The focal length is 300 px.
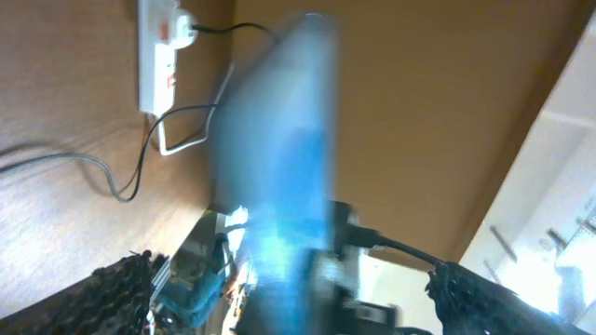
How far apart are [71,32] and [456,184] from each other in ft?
2.921

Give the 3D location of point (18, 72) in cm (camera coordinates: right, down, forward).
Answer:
(-23.8, -8.2, 25.4)

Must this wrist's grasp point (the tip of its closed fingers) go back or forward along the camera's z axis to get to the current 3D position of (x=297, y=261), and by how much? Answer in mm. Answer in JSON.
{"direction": "forward", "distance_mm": 39}

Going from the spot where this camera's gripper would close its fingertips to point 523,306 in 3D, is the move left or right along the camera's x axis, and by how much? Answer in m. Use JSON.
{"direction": "right", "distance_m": 0.053}

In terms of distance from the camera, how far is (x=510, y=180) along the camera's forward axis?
2.633 m

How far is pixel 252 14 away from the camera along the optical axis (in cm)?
75.3

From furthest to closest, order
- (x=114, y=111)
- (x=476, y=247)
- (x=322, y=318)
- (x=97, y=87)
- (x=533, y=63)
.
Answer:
(x=476, y=247)
(x=533, y=63)
(x=114, y=111)
(x=97, y=87)
(x=322, y=318)

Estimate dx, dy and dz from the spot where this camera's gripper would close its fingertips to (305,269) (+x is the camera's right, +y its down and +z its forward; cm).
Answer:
(0.4, 1.2, 4.0)

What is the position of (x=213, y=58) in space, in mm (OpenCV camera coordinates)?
(-191, -247, 676)

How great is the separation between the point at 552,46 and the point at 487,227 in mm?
2585

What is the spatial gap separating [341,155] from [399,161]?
6.46 inches

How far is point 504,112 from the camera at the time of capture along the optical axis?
75.8 cm

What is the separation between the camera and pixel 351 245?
0.741 feet

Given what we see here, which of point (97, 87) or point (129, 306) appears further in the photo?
point (97, 87)

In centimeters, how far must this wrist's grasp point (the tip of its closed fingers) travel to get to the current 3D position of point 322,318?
6.3

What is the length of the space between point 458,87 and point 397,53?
6.99 inches

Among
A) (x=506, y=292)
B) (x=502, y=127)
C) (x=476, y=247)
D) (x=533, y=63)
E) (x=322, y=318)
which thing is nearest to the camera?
(x=506, y=292)

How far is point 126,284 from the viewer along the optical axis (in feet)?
0.278

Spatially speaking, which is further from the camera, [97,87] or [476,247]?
[476,247]

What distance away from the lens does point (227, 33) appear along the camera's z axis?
2.388 feet

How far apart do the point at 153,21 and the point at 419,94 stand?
62.5 cm

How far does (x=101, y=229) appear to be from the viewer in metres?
0.421

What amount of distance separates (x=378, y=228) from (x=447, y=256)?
0.239m

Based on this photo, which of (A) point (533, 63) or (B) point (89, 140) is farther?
(A) point (533, 63)

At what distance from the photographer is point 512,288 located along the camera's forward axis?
2764 mm

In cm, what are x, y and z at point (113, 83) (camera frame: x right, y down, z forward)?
(-23.1, -10.6, 37.3)

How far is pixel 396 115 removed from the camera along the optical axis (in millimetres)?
798
